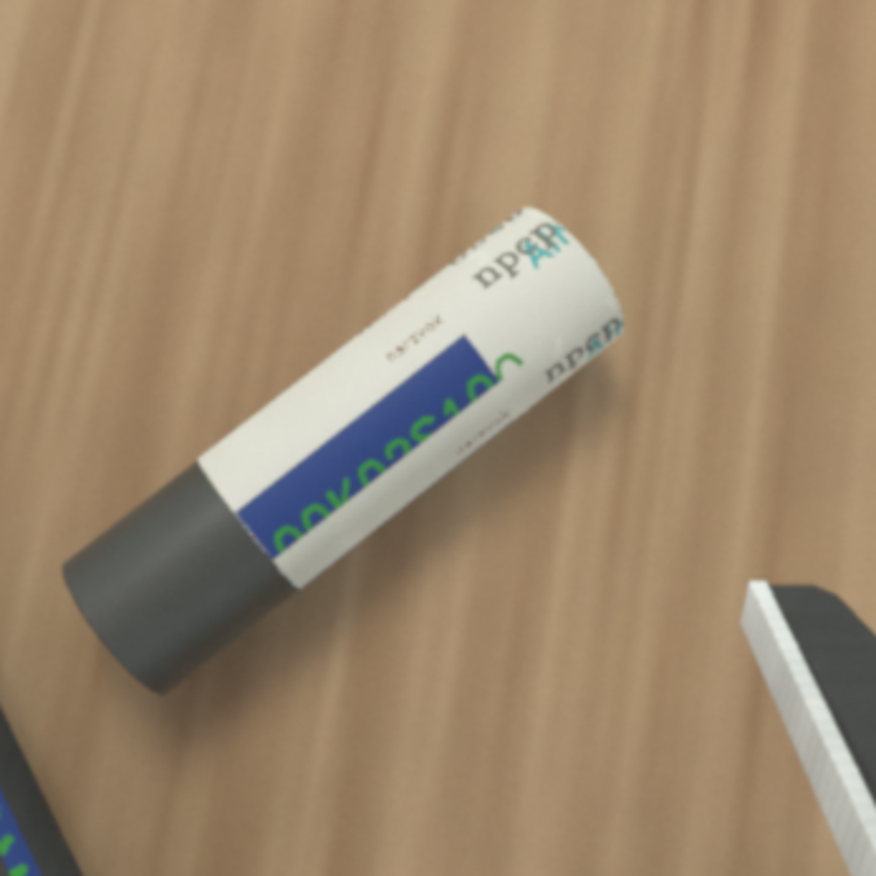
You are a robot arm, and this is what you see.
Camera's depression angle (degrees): 79
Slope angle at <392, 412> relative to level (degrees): 11
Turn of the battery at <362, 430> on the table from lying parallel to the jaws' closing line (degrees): 38
